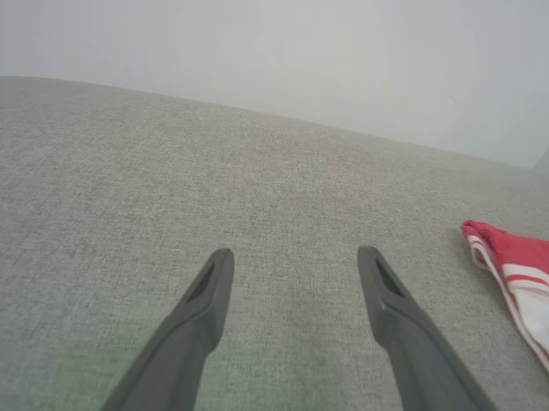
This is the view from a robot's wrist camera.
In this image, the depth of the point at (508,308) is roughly 16.8 cm.
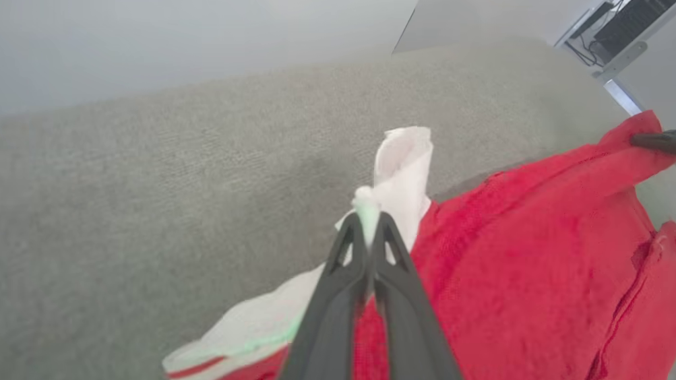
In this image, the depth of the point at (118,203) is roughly 19.6 cm.
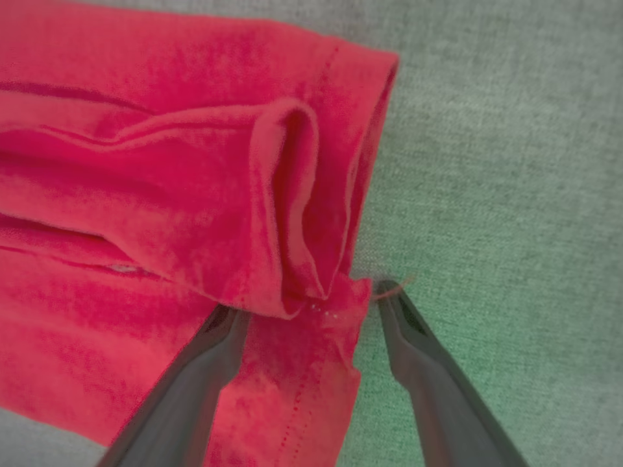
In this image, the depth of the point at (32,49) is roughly 8.4 cm.
